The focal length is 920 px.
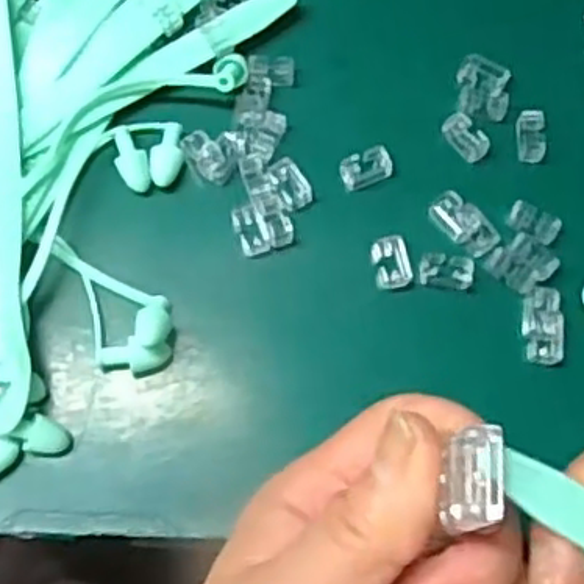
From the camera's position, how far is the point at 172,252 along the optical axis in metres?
0.317

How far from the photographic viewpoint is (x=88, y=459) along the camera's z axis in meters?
0.298

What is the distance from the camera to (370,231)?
0.318 m

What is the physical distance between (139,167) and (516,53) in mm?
145

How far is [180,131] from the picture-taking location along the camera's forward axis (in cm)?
32.3

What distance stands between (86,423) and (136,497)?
0.029 metres

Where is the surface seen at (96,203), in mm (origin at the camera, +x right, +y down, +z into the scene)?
(-68, -31, 319)

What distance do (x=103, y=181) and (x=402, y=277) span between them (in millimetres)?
109

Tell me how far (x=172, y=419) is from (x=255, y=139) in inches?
3.95

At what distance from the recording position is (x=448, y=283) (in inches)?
12.40

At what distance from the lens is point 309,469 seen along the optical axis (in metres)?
0.226

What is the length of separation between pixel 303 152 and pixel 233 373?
8.1 cm

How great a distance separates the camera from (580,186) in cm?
32.3

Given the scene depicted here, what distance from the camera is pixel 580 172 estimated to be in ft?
1.066

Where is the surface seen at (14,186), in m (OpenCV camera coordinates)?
(-0.092, -0.035, 0.301)

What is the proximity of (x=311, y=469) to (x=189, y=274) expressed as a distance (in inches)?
4.32

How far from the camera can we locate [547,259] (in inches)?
12.35

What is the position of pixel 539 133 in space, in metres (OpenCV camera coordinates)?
(0.087, -0.056, 0.327)
